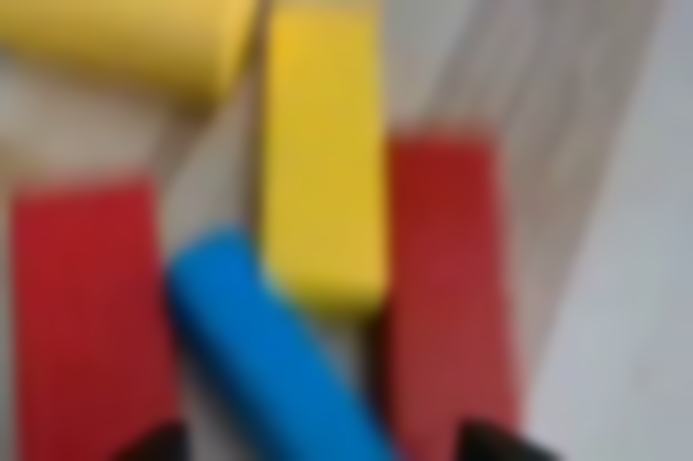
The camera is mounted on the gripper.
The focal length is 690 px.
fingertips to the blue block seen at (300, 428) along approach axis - 10 mm.
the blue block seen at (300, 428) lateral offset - Left by 3 mm.
